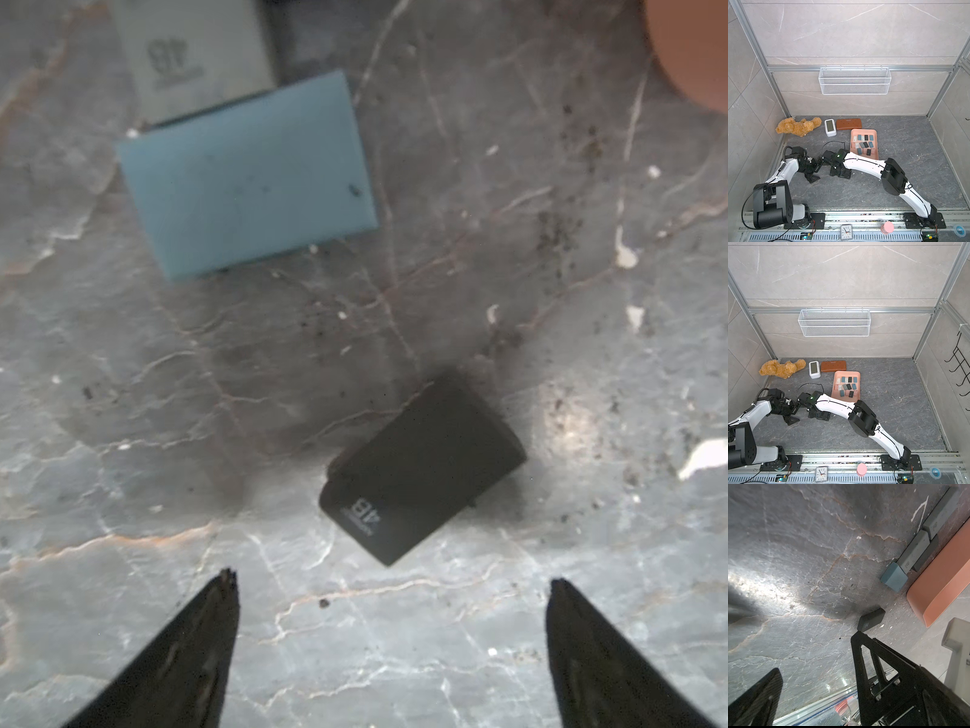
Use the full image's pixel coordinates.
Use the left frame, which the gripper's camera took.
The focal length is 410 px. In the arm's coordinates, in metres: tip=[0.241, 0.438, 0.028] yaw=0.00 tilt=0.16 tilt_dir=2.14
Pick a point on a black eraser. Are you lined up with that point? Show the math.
Black eraser: pixel (421, 480)
Spot straight below the gripper: (403, 564)
Error right in the picture ≈ 0.004 m
Error up in the picture ≈ 0.023 m
Picture right, in the arm's axes = (cos(yaw), sin(yaw)) = (cos(0.00), sin(0.00)) = (1.000, 0.000)
Picture up, in the arm's axes = (-sin(yaw), cos(yaw)) = (0.000, 1.000)
Move = error right × picture right + error up × picture up = 0.004 × (1.000, 0.000) + 0.023 × (0.000, 1.000) = (0.004, 0.023) m
Target = tip + move = (0.241, 0.438) + (0.004, 0.023) = (0.245, 0.461) m
Distance to move = √(0.004² + 0.023²) = 0.023 m
Lined up (within 0.02 m)? 0.023 ≥ 0.02, so no
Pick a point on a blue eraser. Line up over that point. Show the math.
Blue eraser: pixel (248, 177)
Spot straight below the gripper: (403, 564)
Error right in the picture ≈ -0.030 m
Error up in the picture ≈ 0.085 m
Picture right, in the arm's axes = (cos(yaw), sin(yaw)) = (cos(0.00), sin(0.00)) = (1.000, 0.000)
Picture up, in the arm's axes = (-sin(yaw), cos(yaw)) = (0.000, 1.000)
Move = error right × picture right + error up × picture up = -0.030 × (1.000, 0.000) + 0.085 × (0.000, 1.000) = (-0.030, 0.085) m
Target = tip + move = (0.241, 0.438) + (-0.030, 0.085) = (0.211, 0.523) m
Distance to move = √((-0.030)² + 0.085²) = 0.090 m
Lined up before the move (within 0.02 m)? 0.090 ≥ 0.02, so no
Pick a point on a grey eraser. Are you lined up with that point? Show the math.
Grey eraser: pixel (195, 50)
Spot straight below the gripper: (403, 564)
Error right in the picture ≈ -0.037 m
Error up in the picture ≈ 0.104 m
Picture right, in the arm's axes = (cos(yaw), sin(yaw)) = (cos(0.00), sin(0.00)) = (1.000, 0.000)
Picture up, in the arm's axes = (-sin(yaw), cos(yaw)) = (0.000, 1.000)
Move = error right × picture right + error up × picture up = -0.037 × (1.000, 0.000) + 0.104 × (0.000, 1.000) = (-0.037, 0.104) m
Target = tip + move = (0.241, 0.438) + (-0.037, 0.104) = (0.204, 0.542) m
Distance to move = √((-0.037)² + 0.104²) = 0.110 m
Lined up (within 0.02 m)? 0.110 ≥ 0.02, so no
